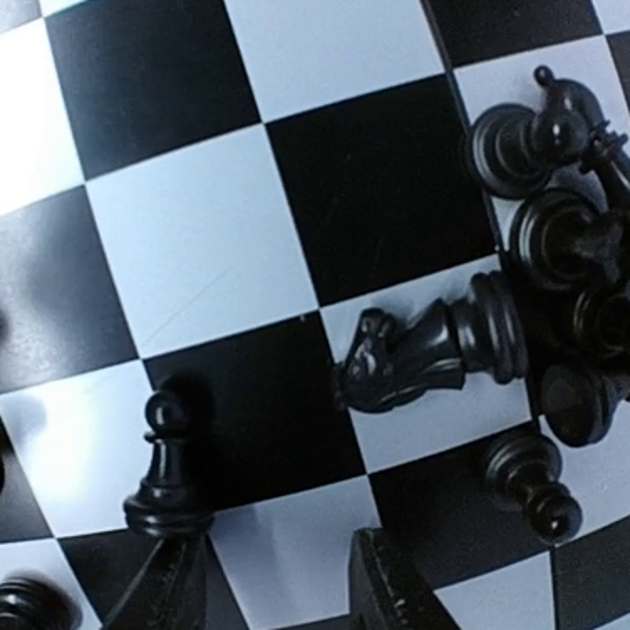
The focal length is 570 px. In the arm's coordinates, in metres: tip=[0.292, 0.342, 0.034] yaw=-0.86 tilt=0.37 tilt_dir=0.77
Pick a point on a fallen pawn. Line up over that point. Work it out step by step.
Fallen pawn: pixel (537, 485)
Where the gripper would land: (277, 544)
Offset right in the image ≈ 0.043 m
Offset up in the image ≈ 0.017 m
Image right, in the arm's axes = (cos(yaw), sin(yaw)) = (cos(-0.86), sin(-0.86)) = (0.652, -0.758)
Image up, in the arm's axes = (-sin(yaw), cos(yaw)) = (0.758, 0.652)
Move = offset right * image right + offset up * image up = 0.043 * (0.652, -0.758) + 0.017 * (0.758, 0.652) = (0.041, -0.022) m
Goal = tip + move = (0.292, 0.342) + (0.041, -0.022) = (0.333, 0.320) m
Length of the move = sqrt(0.041^2 + (-0.022)^2) = 0.047 m
Lined up before the move (within 0.02 m)? 0.047 >= 0.02, so no
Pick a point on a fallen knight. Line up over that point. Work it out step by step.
Fallen knight: pixel (419, 351)
Where the gripper would land: (277, 544)
Offset right in the image ≈ 0.023 m
Offset up in the image ≈ 0.040 m
Image right, in the arm's axes = (cos(yaw), sin(yaw)) = (cos(-0.86), sin(-0.86)) = (0.652, -0.758)
Image up, in the arm's axes = (-sin(yaw), cos(yaw)) = (0.758, 0.652)
Move = offset right * image right + offset up * image up = 0.023 * (0.652, -0.758) + 0.040 * (0.758, 0.652) = (0.045, 0.009) m
Goal = tip + move = (0.292, 0.342) + (0.045, 0.009) = (0.337, 0.351) m
Length of the move = sqrt(0.045^2 + 0.009^2) = 0.046 m
Lined up before the move (within 0.02 m)? 0.046 >= 0.02, so no
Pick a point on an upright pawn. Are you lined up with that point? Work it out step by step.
Upright pawn: pixel (166, 468)
Where the gripper would land: (277, 544)
Offset right in the image ≈ -0.018 m
Offset up in the image ≈ 0.018 m
Image right, in the arm's axes = (cos(yaw), sin(yaw)) = (cos(-0.86), sin(-0.86)) = (0.652, -0.758)
Image up, in the arm's axes = (-sin(yaw), cos(yaw)) = (0.758, 0.652)
Move = offset right * image right + offset up * image up = -0.018 * (0.652, -0.758) + 0.018 * (0.758, 0.652) = (0.002, 0.025) m
Goal = tip + move = (0.292, 0.342) + (0.002, 0.025) = (0.294, 0.367) m
Length of the move = sqrt(0.002^2 + 0.025^2) = 0.025 m
Lined up (within 0.02 m)? 0.025 >= 0.02, so no
